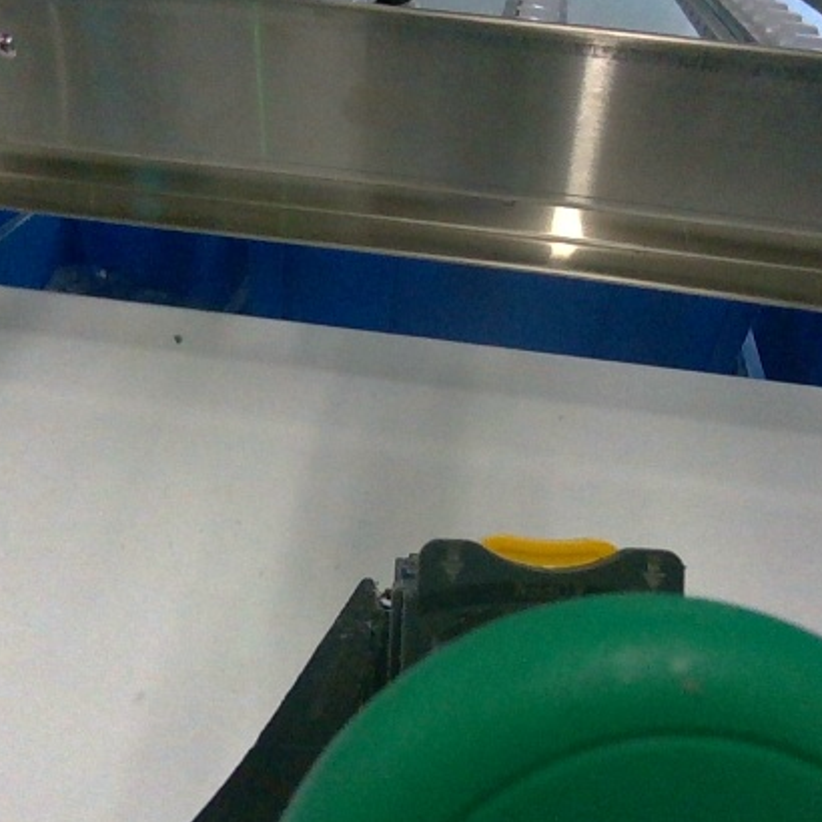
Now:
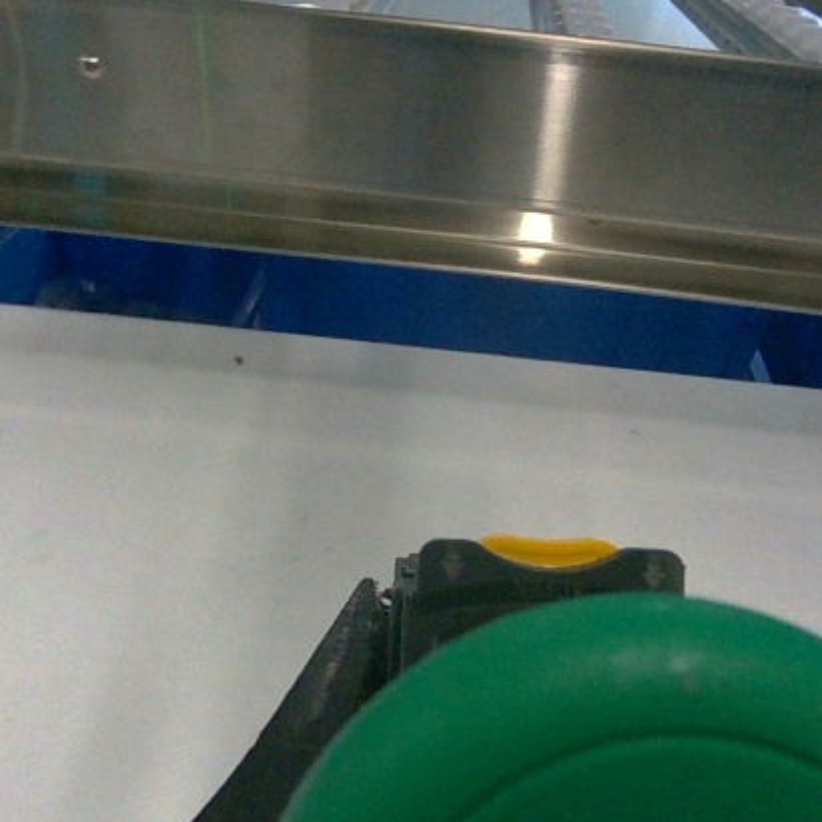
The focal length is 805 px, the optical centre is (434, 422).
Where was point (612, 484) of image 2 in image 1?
[531, 470]
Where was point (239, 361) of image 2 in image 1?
[178, 342]
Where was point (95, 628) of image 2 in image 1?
[0, 592]
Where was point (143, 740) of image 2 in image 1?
[29, 701]
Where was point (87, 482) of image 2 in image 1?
[14, 453]
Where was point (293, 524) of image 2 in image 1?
[206, 499]
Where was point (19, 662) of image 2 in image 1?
out of view
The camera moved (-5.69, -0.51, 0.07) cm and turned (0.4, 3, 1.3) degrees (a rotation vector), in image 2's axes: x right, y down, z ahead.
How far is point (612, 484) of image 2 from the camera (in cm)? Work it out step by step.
Same point in image 1: (531, 470)
Lens distortion: small
Without the rotation = (531, 470) rotated by (-0.4, -3, -1.3) degrees = (490, 474)
Shift in x = 490 − 612 = -122 px
Pixels from centre = 490 − 434 = 56 px
Depth = (focal length × move right − pixels from centre × move ahead) / shift = (805 × (-5.69) − 56 × 0.07) / (-122) = (-4580.45 − 3.92) / (-122) = -4584.37 / (-122) = 37.6 cm
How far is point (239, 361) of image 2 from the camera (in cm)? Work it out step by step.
Same point in image 1: (178, 342)
Lens distortion: small
Without the rotation = (178, 342) rotated by (-0.4, -3, -1.3) degrees = (129, 353)
Shift in x = 129 − 239 = -110 px
Pixels from centre = 129 − 434 = -305 px
Depth = (focal length × move right − pixels from centre × move ahead) / shift = (805 × (-5.69) − (-305) × 0.07) / (-110) = (-4580.45 − (-21.35)) / (-110) = -4559.1 / (-110) = 41.4 cm
